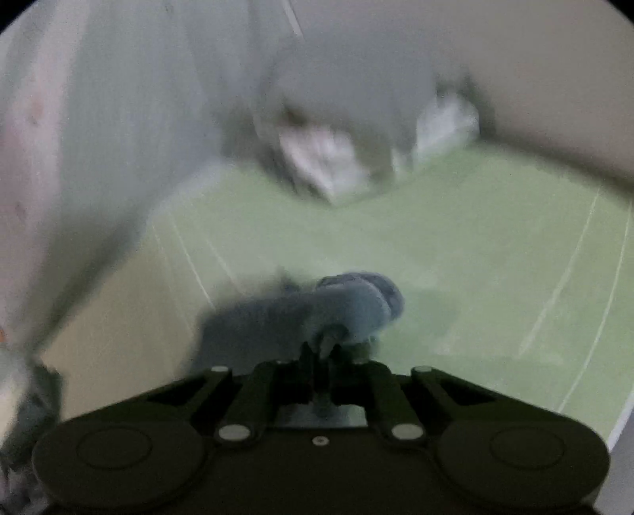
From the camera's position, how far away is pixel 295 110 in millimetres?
288

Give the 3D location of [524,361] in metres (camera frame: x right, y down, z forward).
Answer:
(0.128, 0.056, 0.152)

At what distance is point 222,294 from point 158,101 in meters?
0.416

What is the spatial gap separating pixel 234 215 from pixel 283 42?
436 mm

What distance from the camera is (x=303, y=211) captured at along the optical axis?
1.221ft

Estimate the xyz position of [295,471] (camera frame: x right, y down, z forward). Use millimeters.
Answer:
(-5, 36, 45)

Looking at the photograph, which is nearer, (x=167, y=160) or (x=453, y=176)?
(x=453, y=176)

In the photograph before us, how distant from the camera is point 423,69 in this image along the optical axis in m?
0.270

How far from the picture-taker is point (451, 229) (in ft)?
0.855

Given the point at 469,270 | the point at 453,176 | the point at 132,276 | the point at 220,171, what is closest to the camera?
the point at 469,270

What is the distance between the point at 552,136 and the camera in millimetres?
275

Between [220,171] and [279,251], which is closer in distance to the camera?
[279,251]

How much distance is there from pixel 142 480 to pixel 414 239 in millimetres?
270

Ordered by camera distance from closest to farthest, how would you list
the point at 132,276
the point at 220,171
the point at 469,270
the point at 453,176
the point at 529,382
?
the point at 529,382, the point at 469,270, the point at 453,176, the point at 132,276, the point at 220,171

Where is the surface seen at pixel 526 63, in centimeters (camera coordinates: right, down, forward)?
(25.6, -26.7, 23.5)

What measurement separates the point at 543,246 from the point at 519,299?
0.067 metres

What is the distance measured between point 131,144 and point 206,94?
0.585 feet

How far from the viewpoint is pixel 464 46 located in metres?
0.287

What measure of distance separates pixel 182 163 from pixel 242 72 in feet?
0.756

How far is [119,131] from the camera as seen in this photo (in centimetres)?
39.6

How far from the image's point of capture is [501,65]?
26.6cm

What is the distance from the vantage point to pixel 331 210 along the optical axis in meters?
0.351

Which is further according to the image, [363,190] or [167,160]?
[167,160]
